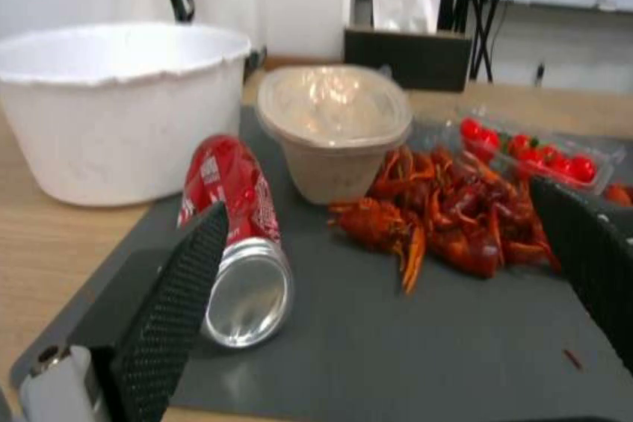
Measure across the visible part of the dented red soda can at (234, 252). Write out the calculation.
True size: about 13.6 cm
Opposite edges: (208, 138), (256, 343)
Apparent size = sqrt((256 - 208)^2 + (343 - 138)^2) = 211 px
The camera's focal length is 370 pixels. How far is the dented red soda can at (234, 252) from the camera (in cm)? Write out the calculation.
Depth = focal length * true size / apparent size = 370 * 13.6 / 211 = 23.8 cm
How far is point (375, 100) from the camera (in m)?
0.41
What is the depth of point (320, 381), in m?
0.20
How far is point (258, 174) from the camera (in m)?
0.26
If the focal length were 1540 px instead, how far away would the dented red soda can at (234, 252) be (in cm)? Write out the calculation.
Depth = focal length * true size / apparent size = 1540 * 13.6 / 211 = 99.3 cm
